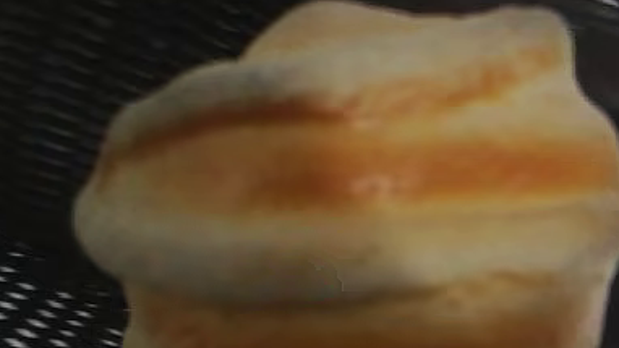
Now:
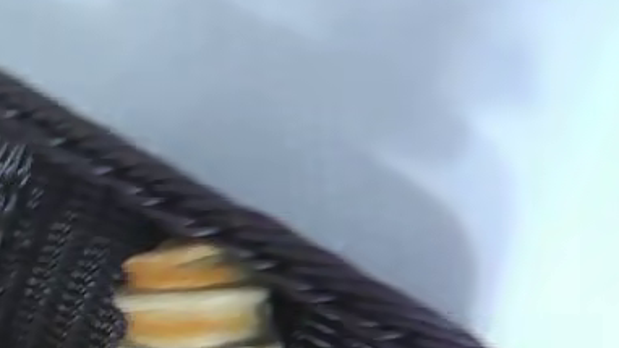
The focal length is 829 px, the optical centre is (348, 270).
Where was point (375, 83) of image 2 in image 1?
out of view
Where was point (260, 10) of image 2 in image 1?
out of view
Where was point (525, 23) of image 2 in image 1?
out of view
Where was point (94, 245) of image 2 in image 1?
[168, 18]
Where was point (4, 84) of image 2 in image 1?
out of view
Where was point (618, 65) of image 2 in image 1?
out of view
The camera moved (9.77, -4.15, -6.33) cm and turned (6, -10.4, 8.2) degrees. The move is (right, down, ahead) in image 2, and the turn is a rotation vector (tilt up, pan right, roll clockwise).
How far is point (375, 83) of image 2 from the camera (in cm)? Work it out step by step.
Same point in image 1: out of view, so can't triangulate
Estimated depth ≈ 35.6 cm
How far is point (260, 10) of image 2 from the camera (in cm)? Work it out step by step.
Same point in image 1: out of view, so can't triangulate
Estimated depth ≈ 36.8 cm
